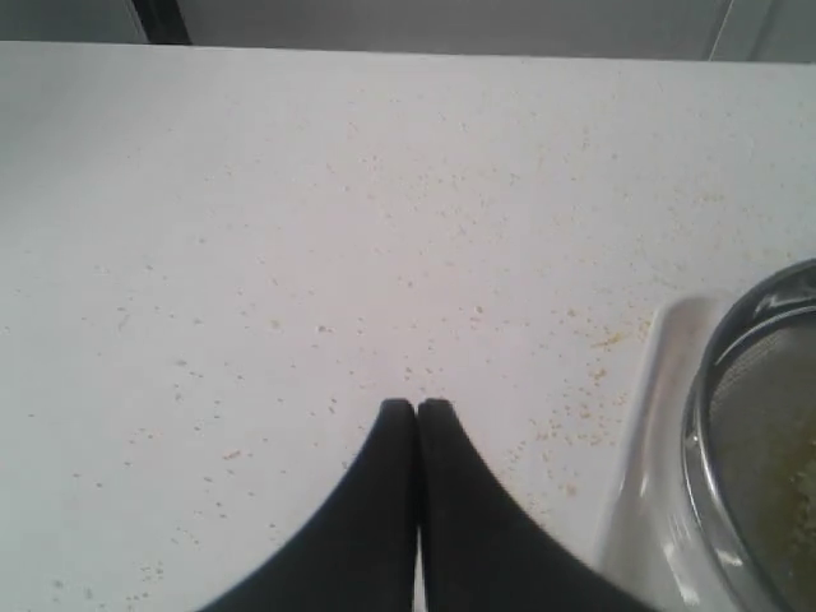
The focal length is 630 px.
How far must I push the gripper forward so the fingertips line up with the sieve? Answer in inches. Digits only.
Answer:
6.6
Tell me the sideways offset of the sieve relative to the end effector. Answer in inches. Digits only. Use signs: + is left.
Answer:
-6.6
